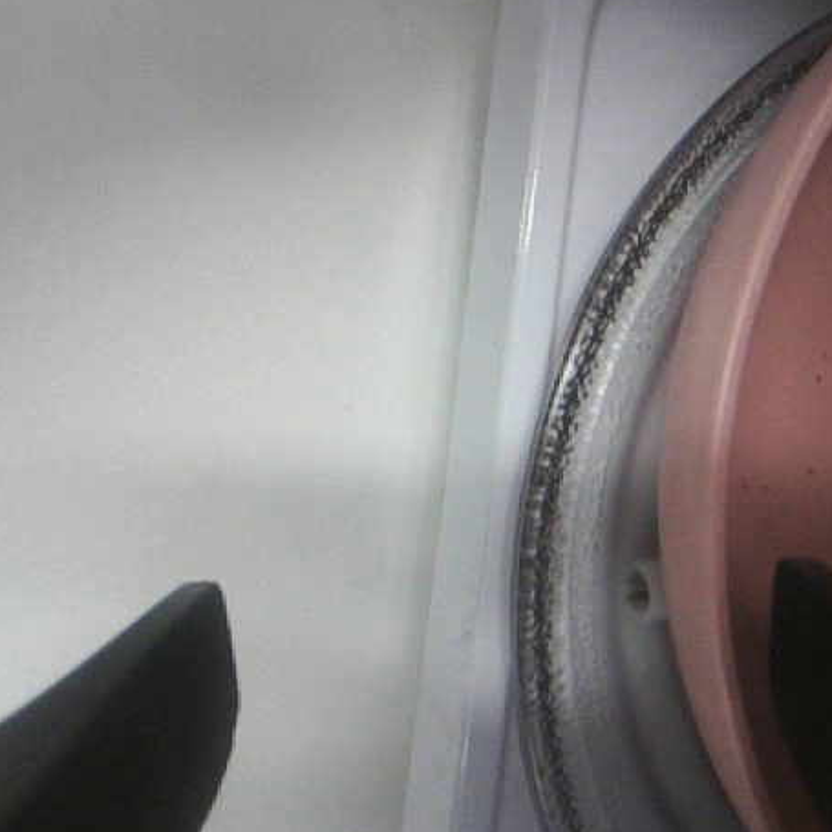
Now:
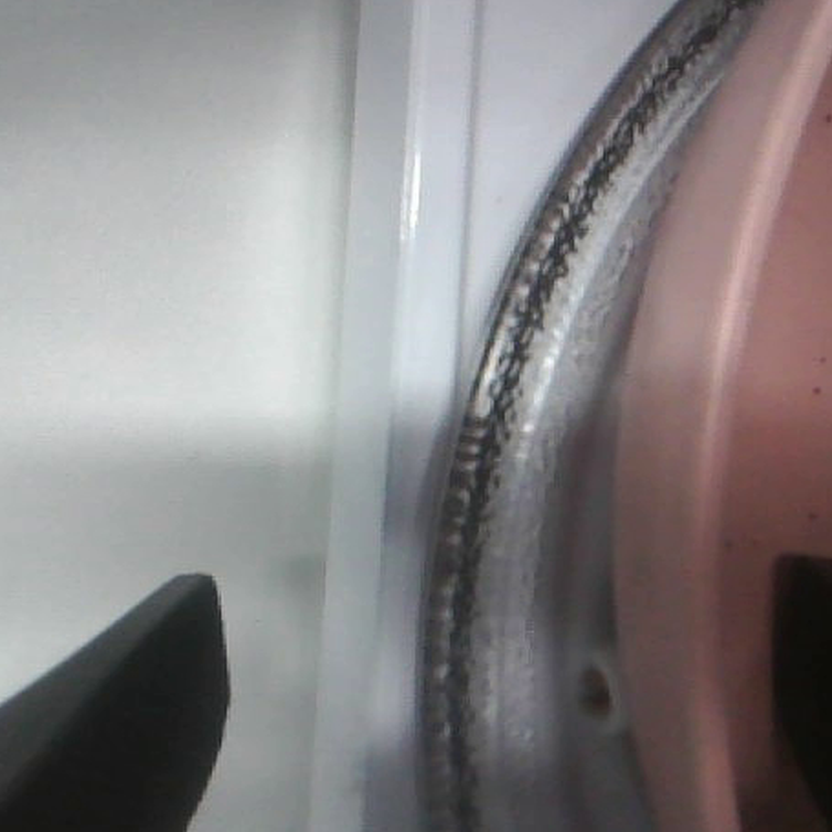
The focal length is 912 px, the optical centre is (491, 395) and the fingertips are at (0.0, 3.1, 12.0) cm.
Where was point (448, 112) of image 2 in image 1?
[558, 151]
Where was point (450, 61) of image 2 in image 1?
[563, 106]
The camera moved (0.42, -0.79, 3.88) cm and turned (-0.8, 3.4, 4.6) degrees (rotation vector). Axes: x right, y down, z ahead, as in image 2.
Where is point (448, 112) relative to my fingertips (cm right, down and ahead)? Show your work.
Match in image 1: (558, 151)
Lens distortion: small
Without the rotation = (558, 151) rotated by (0.8, -3.4, -4.6) degrees = (484, 135)
Disparity in x = 484 - 448 = 36 px
Pixels from centre = 484 - 491 = -7 px
Depth = (focal length × move right - pixels from centre × move ahead) / disparity = (912 × 0.42 - (-7) × 3.88) / 36 = (383.04 - (-27.16)) / 36 = 410.2 / 36 = 11.4 cm
Right of the camera = (x - centre x) × depth / focal length = (448 - 491) × 11.4 / 912 = -0.5 cm
Down from the camera = (y - centre y) × depth / focal length = (112 - 395) × 11.4 / 912 = -3.5 cm
From the fingertips = (right, down, depth) - fingertips = (-0.5, -3.5, 11.4) - (0.0, 3.1, 12.0) = (-0.5, -6.6, -0.6) cm
Between the fingers? no
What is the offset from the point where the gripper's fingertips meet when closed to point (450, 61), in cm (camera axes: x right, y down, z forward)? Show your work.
Match in image 1: (563, 106)
Lens distortion: small
Without the rotation = (563, 106) rotated by (0.8, -3.4, -4.6) degrees = (485, 90)
Disparity in x = 485 - 450 = 35 px
Pixels from centre = 485 - 491 = -6 px
Depth = (focal length × move right - pixels from centre × move ahead) / disparity = (912 × 0.42 - (-6) × 3.88) / 35 = (383.04 - (-23.28)) / 35 = 406.32 / 35 = 11.6 cm
Right of the camera = (x - centre x) × depth / focal length = (450 - 491) × 11.6 / 912 = -0.5 cm
Down from the camera = (y - centre y) × depth / focal length = (61 - 395) × 11.6 / 912 = -4.2 cm
From the fingertips = (right, down, depth) - fingertips = (-0.5, -4.2, 11.6) - (0.0, 3.1, 12.0) = (-0.5, -7.3, -0.4) cm
Between the fingers? no
